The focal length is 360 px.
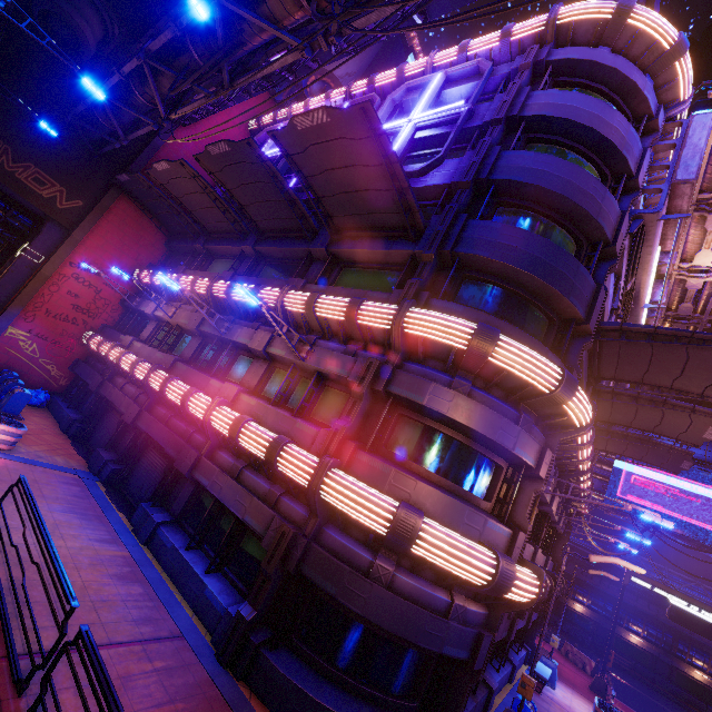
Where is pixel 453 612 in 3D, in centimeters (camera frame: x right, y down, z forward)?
(217, 572, 794)

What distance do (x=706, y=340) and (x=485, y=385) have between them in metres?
6.90

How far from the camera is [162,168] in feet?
53.3

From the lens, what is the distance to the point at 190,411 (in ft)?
41.1

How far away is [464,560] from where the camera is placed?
739 centimetres

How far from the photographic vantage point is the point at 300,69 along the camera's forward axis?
15328 mm

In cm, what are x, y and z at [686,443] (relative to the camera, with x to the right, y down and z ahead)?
(1501, 396, 1614)

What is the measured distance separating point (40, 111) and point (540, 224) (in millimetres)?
25967

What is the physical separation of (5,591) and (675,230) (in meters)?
21.9

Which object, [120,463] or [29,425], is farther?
[29,425]

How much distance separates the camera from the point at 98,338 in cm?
1966

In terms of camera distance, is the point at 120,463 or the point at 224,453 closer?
the point at 224,453

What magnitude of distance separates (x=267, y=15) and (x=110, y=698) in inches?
559

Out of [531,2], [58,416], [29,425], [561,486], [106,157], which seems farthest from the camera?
[106,157]

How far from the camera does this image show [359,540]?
8391mm

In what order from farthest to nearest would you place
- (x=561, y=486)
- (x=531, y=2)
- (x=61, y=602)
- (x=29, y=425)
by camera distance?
(x=29, y=425) > (x=561, y=486) > (x=61, y=602) > (x=531, y=2)

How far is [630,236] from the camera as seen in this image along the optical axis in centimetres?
1286

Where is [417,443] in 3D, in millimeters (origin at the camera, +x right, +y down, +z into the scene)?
(1616, 2286, 9320)

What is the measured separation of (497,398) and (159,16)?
22.1 metres

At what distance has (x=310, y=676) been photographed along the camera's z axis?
753 cm

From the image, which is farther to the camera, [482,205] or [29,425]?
[29,425]

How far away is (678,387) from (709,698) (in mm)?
43050

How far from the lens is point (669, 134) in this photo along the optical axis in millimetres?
14570
